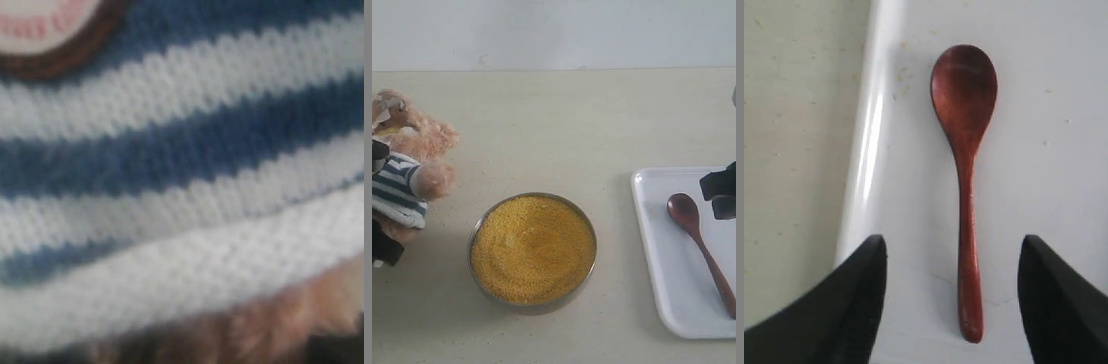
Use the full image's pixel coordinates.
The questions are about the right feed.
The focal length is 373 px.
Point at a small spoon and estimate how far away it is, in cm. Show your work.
Location: (967, 189)
Edges: (964, 45), (964, 337)
Size in pixels = 337 - 45 = 292 px
Actual size ~ 18.2 cm
Depth = focal length * actual size / size in pixels = 373 * 18.2 / 292 = 23.2 cm
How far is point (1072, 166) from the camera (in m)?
0.236
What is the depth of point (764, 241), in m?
0.256
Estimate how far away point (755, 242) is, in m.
0.257
